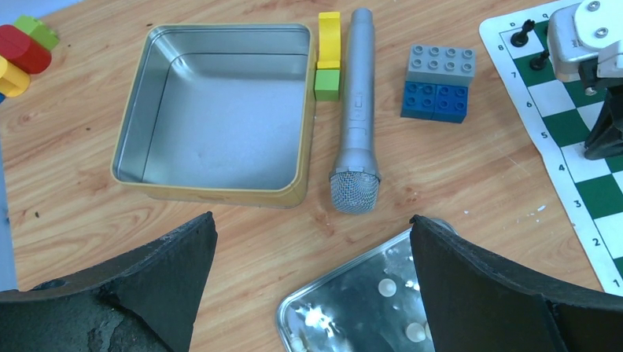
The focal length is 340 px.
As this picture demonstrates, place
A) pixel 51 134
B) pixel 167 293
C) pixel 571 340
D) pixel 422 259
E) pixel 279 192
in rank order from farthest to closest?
pixel 51 134 > pixel 279 192 > pixel 422 259 > pixel 167 293 > pixel 571 340

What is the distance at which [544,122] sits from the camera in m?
0.34

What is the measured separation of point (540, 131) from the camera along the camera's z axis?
34.1 centimetres

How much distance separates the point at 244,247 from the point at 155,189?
4.02 inches

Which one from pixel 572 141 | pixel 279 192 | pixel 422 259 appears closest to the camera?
pixel 422 259

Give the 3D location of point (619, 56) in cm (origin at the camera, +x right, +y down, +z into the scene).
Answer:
(16.8, -6.5, 18.3)

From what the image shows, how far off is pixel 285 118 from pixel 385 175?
12.5 cm

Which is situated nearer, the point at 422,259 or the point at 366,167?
the point at 422,259

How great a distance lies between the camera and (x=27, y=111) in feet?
1.39

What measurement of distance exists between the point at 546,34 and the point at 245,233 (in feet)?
1.30

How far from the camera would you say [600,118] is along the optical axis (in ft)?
0.94

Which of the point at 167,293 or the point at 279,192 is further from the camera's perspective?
the point at 279,192

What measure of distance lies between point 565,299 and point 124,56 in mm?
499

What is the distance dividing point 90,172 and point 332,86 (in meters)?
0.29

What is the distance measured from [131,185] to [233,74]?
6.81 inches

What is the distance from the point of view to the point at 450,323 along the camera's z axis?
0.10 metres

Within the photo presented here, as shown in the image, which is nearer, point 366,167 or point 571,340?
point 571,340

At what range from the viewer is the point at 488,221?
32.1cm

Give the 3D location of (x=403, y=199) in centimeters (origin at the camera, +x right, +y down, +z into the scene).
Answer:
(9.1, 2.4, 33.7)

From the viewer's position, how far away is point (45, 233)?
0.37 m

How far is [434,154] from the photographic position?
13.69 inches

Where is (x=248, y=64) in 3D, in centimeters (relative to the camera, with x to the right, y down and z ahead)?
(-7.4, -13.1, 40.3)

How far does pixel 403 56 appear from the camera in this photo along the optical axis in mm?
388
